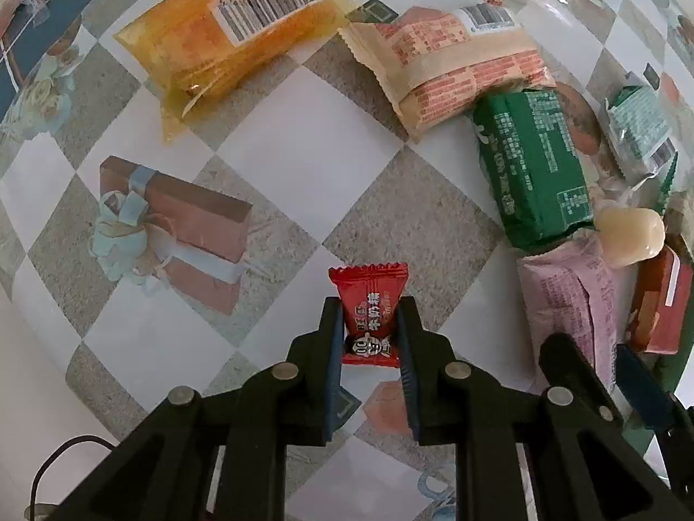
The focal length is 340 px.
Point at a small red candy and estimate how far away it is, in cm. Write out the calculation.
Location: (371, 290)
Endpoints: (367, 265), (375, 364)
Apparent size = sqrt((375 - 367)^2 + (364 - 265)^2) = 99 px
Physical size ≈ 3.6 cm
Depth = focal length * physical size / apparent size = 340 * 3.6 / 99 = 12.4 cm
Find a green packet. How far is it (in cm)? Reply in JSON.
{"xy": [527, 151], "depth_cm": 13.9}
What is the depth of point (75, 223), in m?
0.133
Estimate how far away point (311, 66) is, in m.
0.158
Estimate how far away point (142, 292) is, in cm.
13.4
